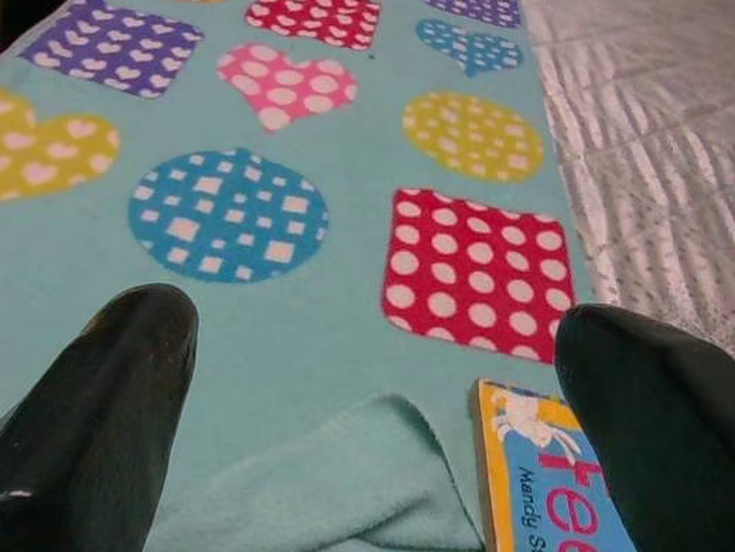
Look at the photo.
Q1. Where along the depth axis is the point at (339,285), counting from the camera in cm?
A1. About 36.1 cm.

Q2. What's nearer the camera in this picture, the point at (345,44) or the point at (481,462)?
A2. The point at (481,462).

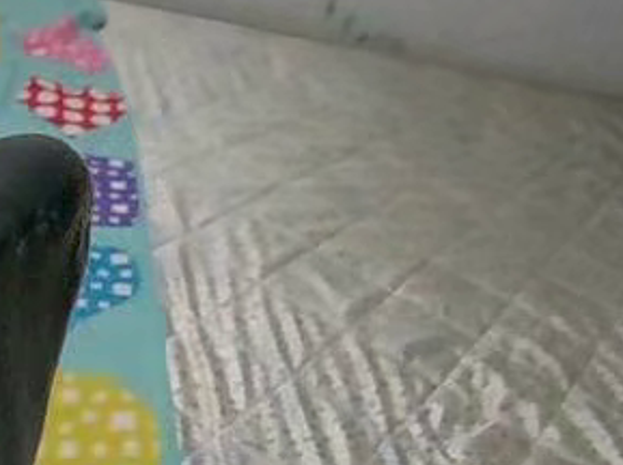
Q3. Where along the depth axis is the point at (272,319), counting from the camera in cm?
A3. About 77.1 cm.

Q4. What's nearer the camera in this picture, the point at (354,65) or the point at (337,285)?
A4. The point at (337,285).

